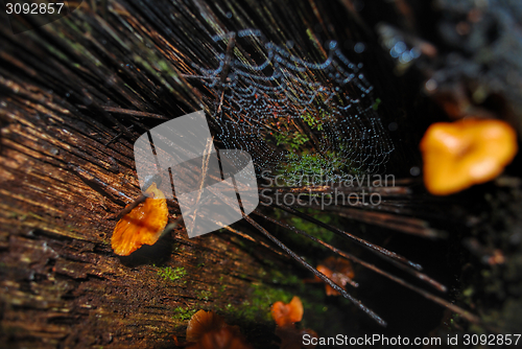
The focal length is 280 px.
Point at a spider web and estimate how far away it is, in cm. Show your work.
Location: (294, 109)
Edge pixels: (192, 63), (386, 159)
Span in the image = sqrt((386 - 192)^2 + (159 - 63)^2) = 216 px
Physical span ≈ 7.2 cm
Depth = focal length * physical span / span in the image = 280 * 7.2 / 216 = 9.3 cm
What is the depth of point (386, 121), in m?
0.087
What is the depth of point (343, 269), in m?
0.125
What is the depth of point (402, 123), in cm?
8.5
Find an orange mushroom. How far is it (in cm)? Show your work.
Location: (466, 154)
Edge pixels: (424, 169), (516, 135)
Span in the image = sqrt((516 - 424)^2 + (169 - 135)^2) = 98 px
Physical span ≈ 2.1 cm
Depth = focal length * physical span / span in the image = 280 * 2.1 / 98 = 6.0 cm
